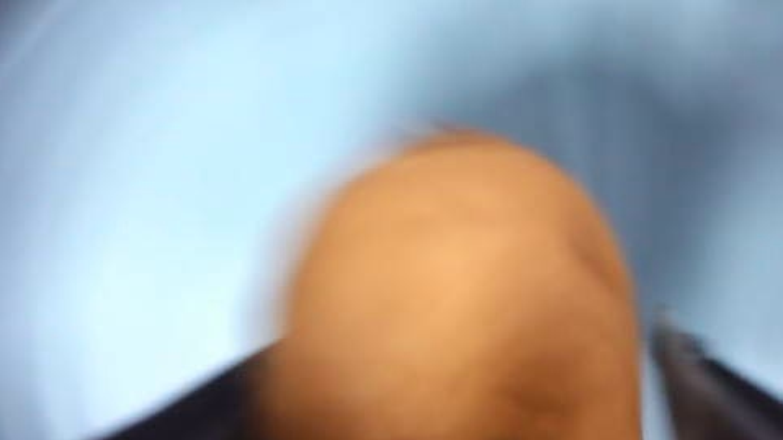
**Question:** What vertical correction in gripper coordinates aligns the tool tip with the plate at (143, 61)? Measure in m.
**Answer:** 0.049 metres up

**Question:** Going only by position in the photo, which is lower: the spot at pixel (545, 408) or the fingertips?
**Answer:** the spot at pixel (545, 408)

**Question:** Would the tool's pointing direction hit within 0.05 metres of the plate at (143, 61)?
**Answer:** no

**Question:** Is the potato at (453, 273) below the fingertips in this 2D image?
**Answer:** no

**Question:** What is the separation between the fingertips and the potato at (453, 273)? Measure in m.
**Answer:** about 0.044 metres

